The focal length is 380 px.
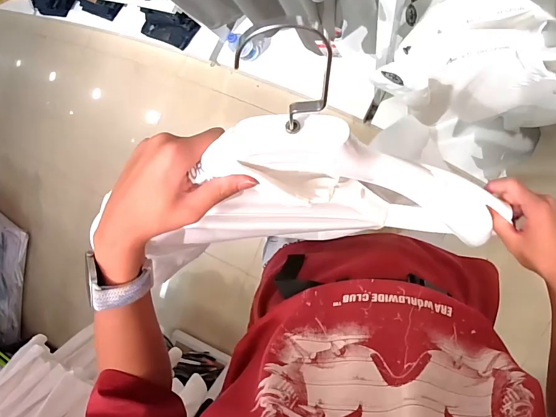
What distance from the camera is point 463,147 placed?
1.17 meters

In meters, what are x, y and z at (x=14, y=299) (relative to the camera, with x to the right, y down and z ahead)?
(-1.572, 0.465, 1.795)

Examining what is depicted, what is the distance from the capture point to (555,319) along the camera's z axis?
324mm

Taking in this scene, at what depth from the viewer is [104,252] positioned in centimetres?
29.1

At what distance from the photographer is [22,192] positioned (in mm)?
1772

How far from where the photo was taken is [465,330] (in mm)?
310

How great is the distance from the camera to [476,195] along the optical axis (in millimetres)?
352

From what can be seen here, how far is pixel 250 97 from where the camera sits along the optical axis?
4.789 feet

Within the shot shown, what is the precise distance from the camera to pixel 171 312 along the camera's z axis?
156.0 cm

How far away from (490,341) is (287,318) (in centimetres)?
19.8

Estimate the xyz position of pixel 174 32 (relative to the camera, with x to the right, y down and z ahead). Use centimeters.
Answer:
(-41.1, -67.9, 131.6)

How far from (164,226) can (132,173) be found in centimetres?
4.9

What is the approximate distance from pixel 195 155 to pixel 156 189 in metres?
0.04

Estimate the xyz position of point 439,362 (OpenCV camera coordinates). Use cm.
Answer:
(12.5, 12.0, 26.1)

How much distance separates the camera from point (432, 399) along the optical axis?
0.23 m
